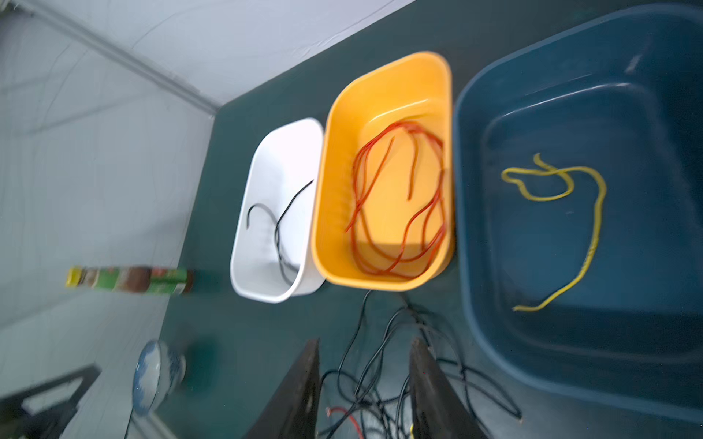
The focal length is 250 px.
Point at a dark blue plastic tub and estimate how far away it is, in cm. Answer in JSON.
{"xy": [594, 99], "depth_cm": 22.5}
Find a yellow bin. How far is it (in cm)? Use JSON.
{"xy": [406, 90], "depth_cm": 32.1}
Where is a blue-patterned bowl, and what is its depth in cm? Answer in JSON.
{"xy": [164, 363], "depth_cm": 45.5}
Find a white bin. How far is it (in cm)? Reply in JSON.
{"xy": [284, 168], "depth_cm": 46.0}
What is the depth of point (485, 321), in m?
0.197
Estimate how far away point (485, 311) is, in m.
0.207
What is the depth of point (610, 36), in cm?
19.1
